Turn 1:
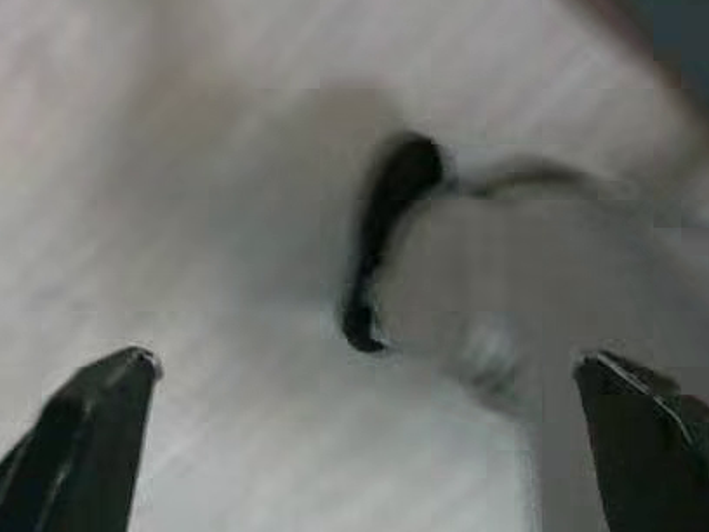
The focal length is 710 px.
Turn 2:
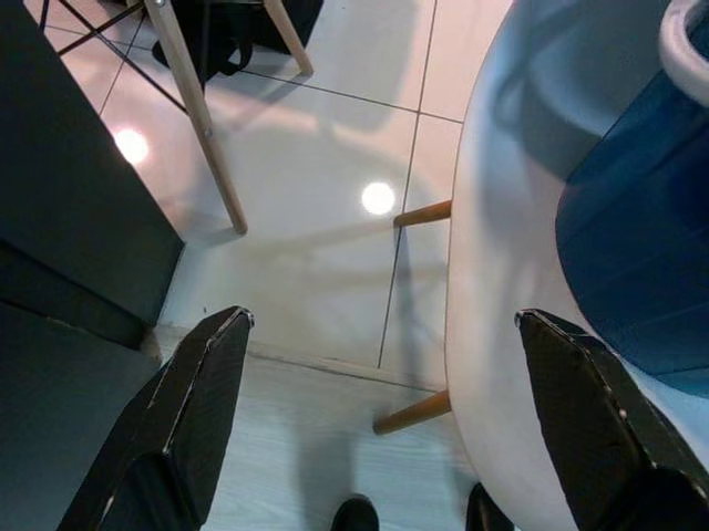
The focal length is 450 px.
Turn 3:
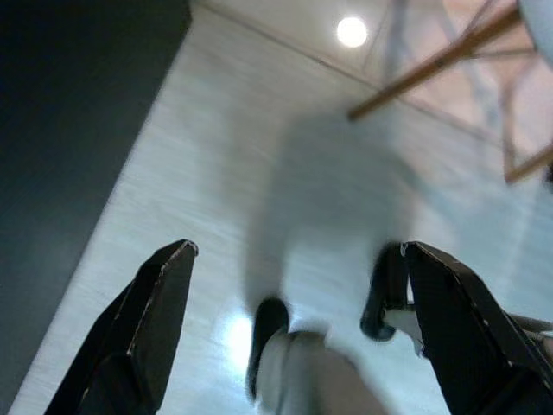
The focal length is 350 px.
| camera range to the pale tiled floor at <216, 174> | 62.1 cm. |
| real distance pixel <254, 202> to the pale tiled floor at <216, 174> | 8.3 cm. |
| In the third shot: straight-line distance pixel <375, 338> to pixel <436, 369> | 57.8 cm. |
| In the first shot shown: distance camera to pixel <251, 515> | 65.2 cm. |
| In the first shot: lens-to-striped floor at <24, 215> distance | 59.9 cm. |
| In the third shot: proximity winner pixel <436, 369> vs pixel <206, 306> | Pixel <436, 369>. |
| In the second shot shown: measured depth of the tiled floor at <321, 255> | 80.7 cm. |
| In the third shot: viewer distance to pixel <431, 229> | 65.5 cm. |
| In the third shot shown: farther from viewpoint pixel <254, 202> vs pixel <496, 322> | Pixel <254, 202>. |
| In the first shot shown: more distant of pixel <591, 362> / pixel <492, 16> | Pixel <492, 16>. |
